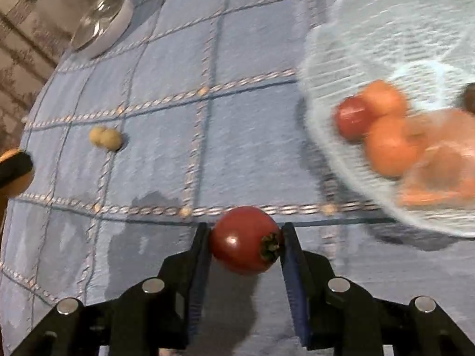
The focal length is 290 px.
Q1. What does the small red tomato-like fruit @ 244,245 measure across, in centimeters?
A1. 2.9 cm

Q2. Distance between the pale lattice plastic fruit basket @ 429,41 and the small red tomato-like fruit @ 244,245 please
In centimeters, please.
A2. 24.2 cm

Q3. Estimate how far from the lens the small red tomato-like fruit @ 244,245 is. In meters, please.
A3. 0.106 m

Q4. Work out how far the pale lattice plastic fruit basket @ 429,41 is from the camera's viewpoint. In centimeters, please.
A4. 20.6 cm

